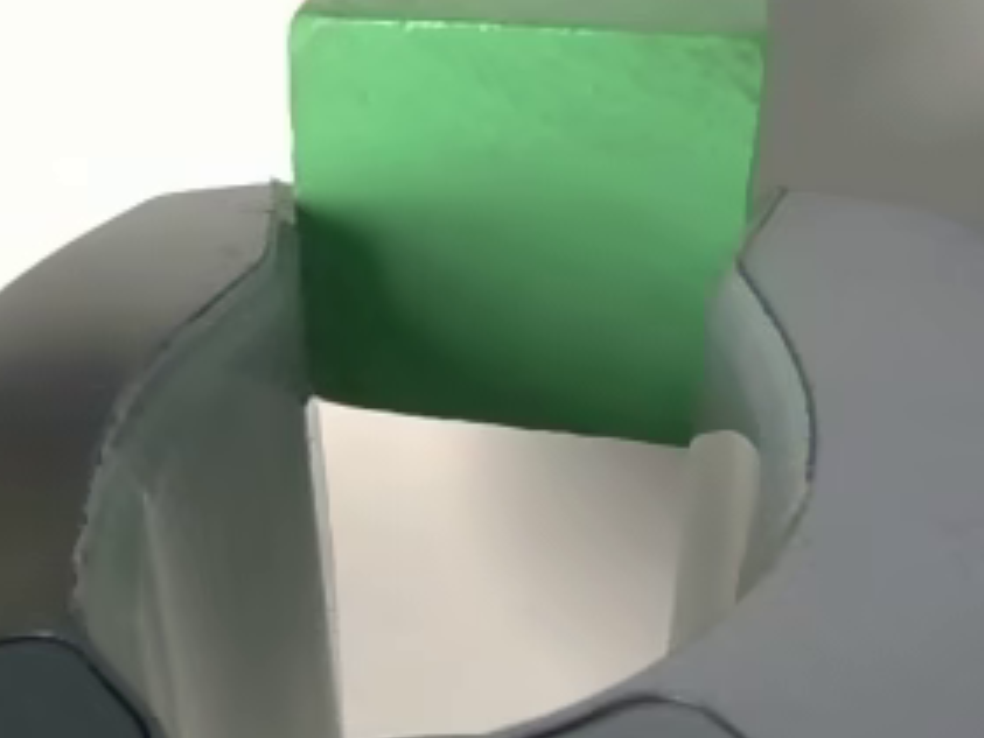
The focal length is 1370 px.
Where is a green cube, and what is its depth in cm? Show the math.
Location: (527, 82)
Opposite edges: (295, 139), (751, 184)
Size in the image = √((751 − 295)² + (184 − 139)²) = 458 px
Real size ≈ 3.6 cm
Distance from the camera = focal length × real size / size in the image = 1370 × 3.6 / 458 = 10.8 cm
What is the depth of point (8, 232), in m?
0.259
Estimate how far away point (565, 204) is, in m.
0.107
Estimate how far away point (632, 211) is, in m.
0.105
